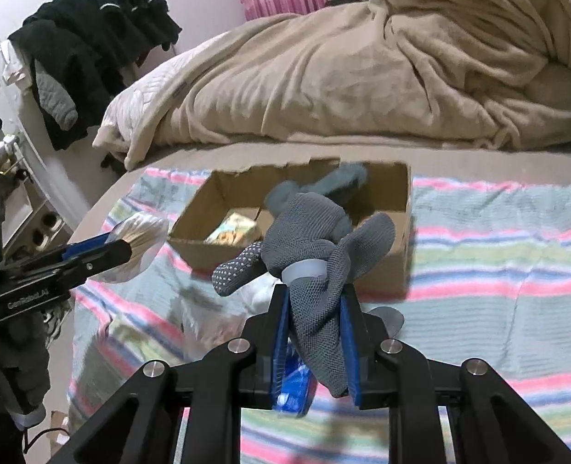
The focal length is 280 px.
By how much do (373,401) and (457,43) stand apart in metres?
0.50

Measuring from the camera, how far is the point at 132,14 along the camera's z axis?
1.14 m

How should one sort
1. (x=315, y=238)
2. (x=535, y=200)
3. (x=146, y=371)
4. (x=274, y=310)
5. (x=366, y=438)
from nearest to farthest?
1. (x=146, y=371)
2. (x=274, y=310)
3. (x=315, y=238)
4. (x=366, y=438)
5. (x=535, y=200)

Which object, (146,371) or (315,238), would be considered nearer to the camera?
(146,371)

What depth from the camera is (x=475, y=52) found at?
303mm

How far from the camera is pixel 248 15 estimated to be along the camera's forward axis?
2.38 m

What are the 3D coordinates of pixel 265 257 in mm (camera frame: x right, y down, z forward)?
(-10, 12, 138)

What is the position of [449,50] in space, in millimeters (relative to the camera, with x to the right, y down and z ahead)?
(253, -288, 323)

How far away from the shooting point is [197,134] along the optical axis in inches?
25.10

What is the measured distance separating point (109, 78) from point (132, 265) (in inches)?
65.11

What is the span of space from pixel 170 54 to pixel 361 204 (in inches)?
80.43

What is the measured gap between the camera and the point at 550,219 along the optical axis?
228 mm

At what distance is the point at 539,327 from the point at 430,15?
48.7 cm

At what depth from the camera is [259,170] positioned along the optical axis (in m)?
0.34

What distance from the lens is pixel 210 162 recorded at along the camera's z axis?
60.2 cm

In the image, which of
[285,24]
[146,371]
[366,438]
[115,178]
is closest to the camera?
[146,371]

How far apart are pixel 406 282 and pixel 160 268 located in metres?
0.30

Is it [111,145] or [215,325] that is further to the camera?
[111,145]

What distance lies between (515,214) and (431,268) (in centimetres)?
14.5

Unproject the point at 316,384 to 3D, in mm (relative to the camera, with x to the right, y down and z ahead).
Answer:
(24, 133, 219)

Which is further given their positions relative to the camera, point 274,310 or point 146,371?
point 274,310

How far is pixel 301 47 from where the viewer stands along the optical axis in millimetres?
509

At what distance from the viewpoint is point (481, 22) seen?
0.889ft
